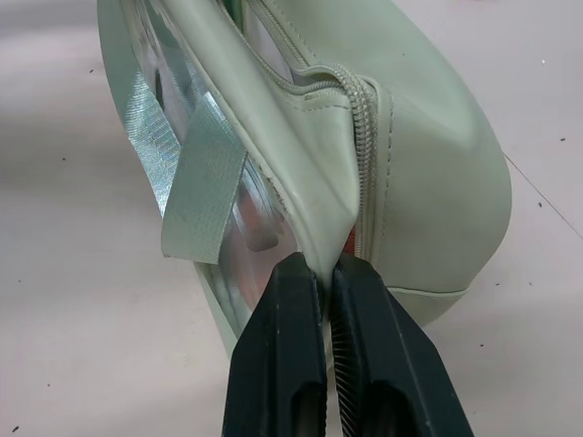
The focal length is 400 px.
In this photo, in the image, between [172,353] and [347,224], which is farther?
[172,353]

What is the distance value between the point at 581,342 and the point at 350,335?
21.8 cm

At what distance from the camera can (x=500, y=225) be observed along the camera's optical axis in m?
0.11

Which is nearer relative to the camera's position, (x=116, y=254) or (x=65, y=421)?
(x=65, y=421)

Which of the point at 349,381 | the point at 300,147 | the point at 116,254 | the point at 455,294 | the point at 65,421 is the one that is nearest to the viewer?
the point at 349,381

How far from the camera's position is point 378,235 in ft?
0.36

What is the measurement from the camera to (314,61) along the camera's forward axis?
0.11 metres

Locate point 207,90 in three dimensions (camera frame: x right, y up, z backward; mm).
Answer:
(-21, 32, -99)

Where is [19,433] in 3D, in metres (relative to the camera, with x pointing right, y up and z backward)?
(-0.128, -0.101, -0.180)

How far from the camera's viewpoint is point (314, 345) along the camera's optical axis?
0.210 feet

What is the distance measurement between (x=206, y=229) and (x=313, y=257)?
0.189ft

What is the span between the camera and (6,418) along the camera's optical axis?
183 mm

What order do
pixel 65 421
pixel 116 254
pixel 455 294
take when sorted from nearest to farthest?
pixel 455 294
pixel 65 421
pixel 116 254

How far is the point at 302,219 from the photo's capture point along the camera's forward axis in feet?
0.27

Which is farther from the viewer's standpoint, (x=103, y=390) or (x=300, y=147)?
(x=103, y=390)

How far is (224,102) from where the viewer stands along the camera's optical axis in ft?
0.30

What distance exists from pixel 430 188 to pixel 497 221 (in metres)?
0.03

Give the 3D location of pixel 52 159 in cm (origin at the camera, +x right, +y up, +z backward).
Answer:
(-16.6, 4.1, -27.0)

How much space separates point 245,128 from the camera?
89 mm

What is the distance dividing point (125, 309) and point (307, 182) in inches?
6.83

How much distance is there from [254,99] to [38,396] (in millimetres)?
191

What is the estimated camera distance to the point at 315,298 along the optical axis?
74 mm

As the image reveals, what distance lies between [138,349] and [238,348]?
0.16m
